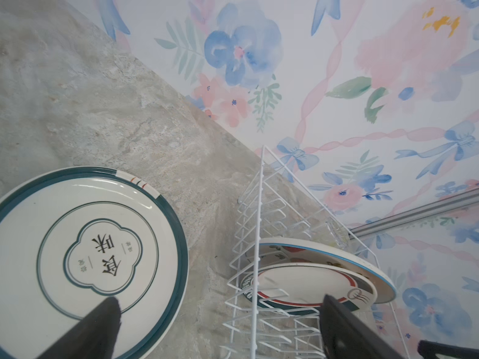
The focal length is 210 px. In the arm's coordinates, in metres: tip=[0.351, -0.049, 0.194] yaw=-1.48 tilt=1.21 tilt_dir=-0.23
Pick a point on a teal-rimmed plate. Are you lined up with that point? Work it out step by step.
Teal-rimmed plate: at (70, 255)
Spot straight below the gripper: (102, 331)
Error right in the picture ≈ -0.051 m
Error up in the picture ≈ 0.059 m
Picture right, in the arm's axes = (cos(yaw), sin(yaw)) = (cos(-1.48), sin(-1.48)) = (0.091, -0.996)
Picture up, in the arm's axes = (-sin(yaw), cos(yaw)) = (0.996, 0.091)
Move = error right × picture right + error up × picture up = -0.051 × (0.091, -0.996) + 0.059 × (0.996, 0.091) = (0.054, 0.056) m
New position = tip + move = (0.351, -0.049) + (0.054, 0.056) = (0.405, 0.007) m
Distance to move = √(0.054² + 0.056²) = 0.078 m
Lined up (within 0.02 m)? 0.078 ≥ 0.02, so no
